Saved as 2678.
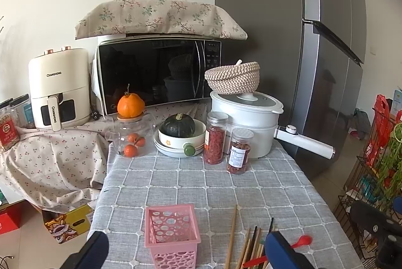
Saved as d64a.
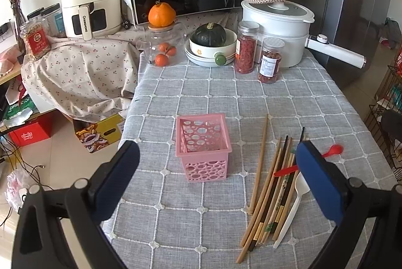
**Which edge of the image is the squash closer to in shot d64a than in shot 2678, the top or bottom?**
top

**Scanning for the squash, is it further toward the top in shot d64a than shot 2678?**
yes

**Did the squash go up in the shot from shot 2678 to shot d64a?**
yes

